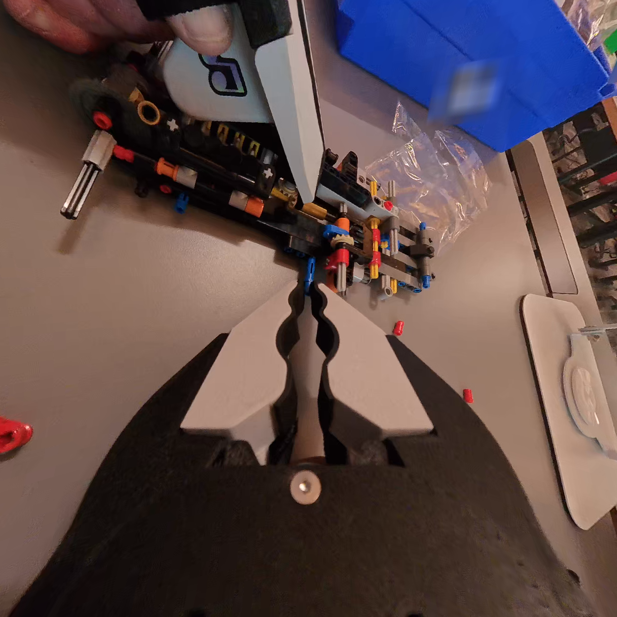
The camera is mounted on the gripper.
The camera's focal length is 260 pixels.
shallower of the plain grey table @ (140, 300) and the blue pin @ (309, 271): The plain grey table.
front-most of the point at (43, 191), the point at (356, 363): The point at (356, 363).
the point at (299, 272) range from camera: 157 mm.
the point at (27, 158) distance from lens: 106 mm.
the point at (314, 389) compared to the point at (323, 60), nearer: The point at (314, 389).
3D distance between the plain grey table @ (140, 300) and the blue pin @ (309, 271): 85 mm.
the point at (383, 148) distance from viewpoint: 226 mm.
